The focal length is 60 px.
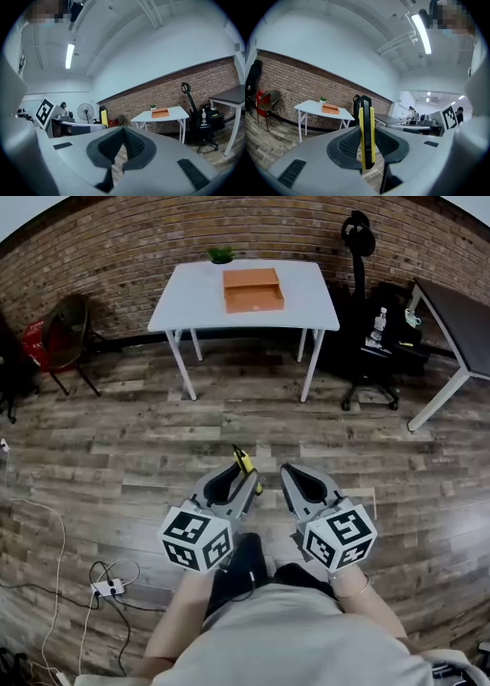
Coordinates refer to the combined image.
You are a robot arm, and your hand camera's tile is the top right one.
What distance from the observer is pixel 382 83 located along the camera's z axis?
207.5 cm

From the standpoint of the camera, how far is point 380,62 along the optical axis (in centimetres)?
193.2

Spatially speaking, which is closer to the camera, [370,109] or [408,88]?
[370,109]

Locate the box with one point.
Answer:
(330, 109)

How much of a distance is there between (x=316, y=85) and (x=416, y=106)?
305.12 inches

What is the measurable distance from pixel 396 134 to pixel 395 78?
3.00 meters

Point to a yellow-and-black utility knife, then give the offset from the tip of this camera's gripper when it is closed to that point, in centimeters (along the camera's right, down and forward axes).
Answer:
(366, 134), offset (-1.0, 2.2, -0.4)

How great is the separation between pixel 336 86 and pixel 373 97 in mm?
1254

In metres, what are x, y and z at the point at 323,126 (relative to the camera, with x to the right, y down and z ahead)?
(-1.156, 0.763, 1.192)

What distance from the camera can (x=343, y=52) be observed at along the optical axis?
3.831 ft

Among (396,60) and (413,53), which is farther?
(396,60)

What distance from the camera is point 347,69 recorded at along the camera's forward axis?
129.5 cm

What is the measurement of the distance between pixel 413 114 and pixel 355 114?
307.2 centimetres

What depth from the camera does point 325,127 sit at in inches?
48.04

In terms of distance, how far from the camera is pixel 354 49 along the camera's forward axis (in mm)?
1299

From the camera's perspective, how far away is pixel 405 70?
2.58 meters

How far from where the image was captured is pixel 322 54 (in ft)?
2.93

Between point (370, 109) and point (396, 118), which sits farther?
point (396, 118)

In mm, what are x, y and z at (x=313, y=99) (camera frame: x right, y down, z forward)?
(-1219, 38, 1026)
